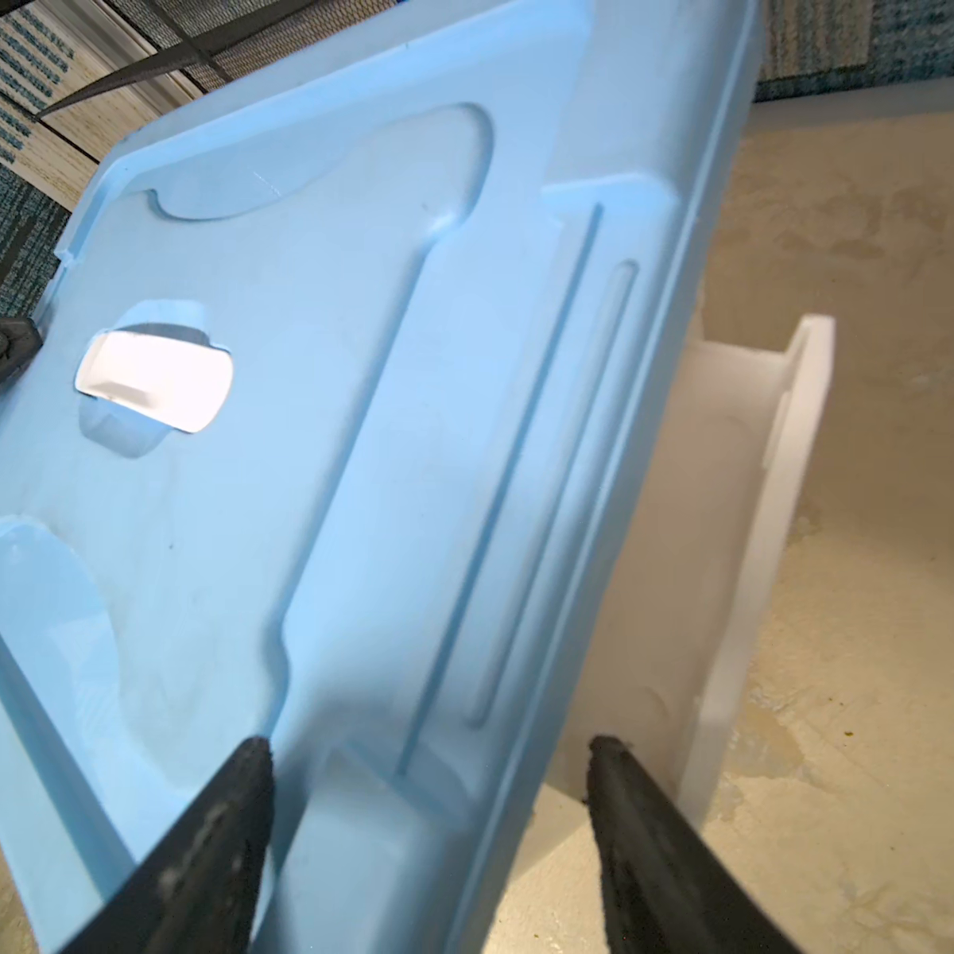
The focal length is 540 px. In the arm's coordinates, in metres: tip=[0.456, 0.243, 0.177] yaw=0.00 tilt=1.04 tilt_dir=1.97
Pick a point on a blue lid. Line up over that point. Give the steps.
Blue lid: at (417, 220)
Where the gripper would land: (427, 777)
Offset right in the picture ≈ 0.006 m
Offset up in the picture ≈ 0.112 m
Picture right, in the arm's axes = (cos(yaw), sin(yaw)) = (cos(0.00), sin(0.00)) = (1.000, 0.000)
Picture up, in the arm's axes = (-sin(yaw), cos(yaw)) = (0.000, 1.000)
Move = offset right × picture right + offset up × picture up = 0.006 × (1.000, 0.000) + 0.112 × (0.000, 1.000) = (0.006, 0.112) m
Goal = tip + move = (0.456, 0.243) + (0.006, 0.112) = (0.462, 0.355) m
Length of the move = √(0.006² + 0.112²) = 0.112 m
Already lined up (within 0.02 m)? 0.112 ≥ 0.02, so no
